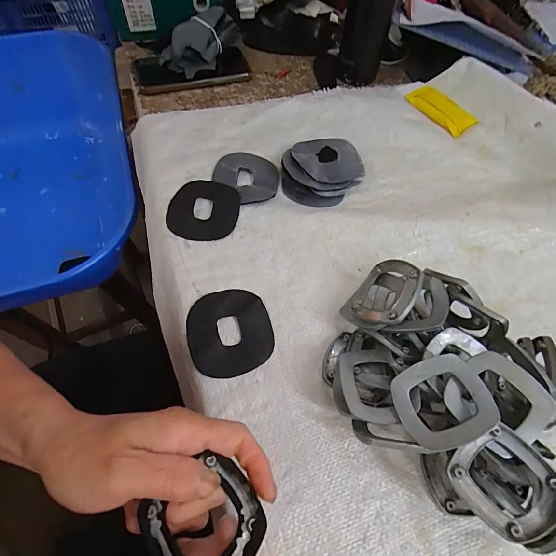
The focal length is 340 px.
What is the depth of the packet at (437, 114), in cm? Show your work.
Opposite edges: (414, 89), (466, 130)
Physical size ≈ 9.5 cm
Size in the image = sqrt((466 - 414)^2 + (130 - 89)^2) = 66 px
Distance from the camera = focal length * physical size / size in the image = 340 * 9.5 / 66 = 48.9 cm
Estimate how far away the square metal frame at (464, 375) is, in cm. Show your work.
Opposite edges: (422, 361), (464, 445)
Physical size ≈ 6.6 cm
Size in the image = sqrt((464 - 422)^2 + (445 - 361)^2) = 94 px
Distance from the camera = focal length * physical size / size in the image = 340 * 6.6 / 94 = 23.9 cm
